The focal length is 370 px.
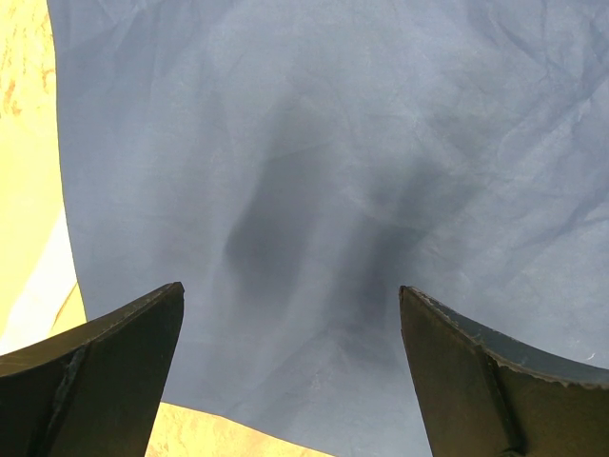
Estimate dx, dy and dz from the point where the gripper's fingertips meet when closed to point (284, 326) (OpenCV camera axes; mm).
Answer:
(-5, 23, 38)

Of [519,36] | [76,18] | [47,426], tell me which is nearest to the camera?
[47,426]

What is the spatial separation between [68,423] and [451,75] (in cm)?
16.2

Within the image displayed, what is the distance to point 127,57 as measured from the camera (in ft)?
0.546

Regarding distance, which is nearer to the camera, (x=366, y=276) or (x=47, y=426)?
(x=47, y=426)

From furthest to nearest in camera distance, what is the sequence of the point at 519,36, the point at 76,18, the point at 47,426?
1. the point at 76,18
2. the point at 519,36
3. the point at 47,426

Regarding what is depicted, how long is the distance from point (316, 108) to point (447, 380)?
0.114 metres

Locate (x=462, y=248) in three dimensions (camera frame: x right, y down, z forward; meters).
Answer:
(0.067, 0.008, 0.162)

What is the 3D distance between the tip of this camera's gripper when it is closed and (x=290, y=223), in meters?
0.037

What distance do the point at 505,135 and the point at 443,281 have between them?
0.218 feet

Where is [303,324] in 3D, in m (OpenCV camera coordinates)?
(-0.004, 0.046, 0.185)

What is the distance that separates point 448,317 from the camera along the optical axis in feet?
0.350

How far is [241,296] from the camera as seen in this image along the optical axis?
0.186m

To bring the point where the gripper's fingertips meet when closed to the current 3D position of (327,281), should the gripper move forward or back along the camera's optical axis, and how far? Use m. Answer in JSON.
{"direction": "forward", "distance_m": 0.028}

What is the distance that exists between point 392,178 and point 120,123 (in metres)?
0.130

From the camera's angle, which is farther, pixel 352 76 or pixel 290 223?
pixel 290 223

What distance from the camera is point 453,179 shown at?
0.155 m

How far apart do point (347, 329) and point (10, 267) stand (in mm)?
194

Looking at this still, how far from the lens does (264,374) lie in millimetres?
196

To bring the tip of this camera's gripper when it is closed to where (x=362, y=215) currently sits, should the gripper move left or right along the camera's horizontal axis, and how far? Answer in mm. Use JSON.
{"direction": "right", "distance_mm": 31}

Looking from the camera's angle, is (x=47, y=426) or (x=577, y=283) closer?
(x=47, y=426)

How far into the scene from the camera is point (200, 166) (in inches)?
6.80

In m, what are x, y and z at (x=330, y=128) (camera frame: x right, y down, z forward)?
(0.009, -0.044, 0.158)

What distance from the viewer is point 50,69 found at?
0.177 m

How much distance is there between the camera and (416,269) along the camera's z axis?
0.550 ft

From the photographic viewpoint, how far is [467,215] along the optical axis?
0.158m
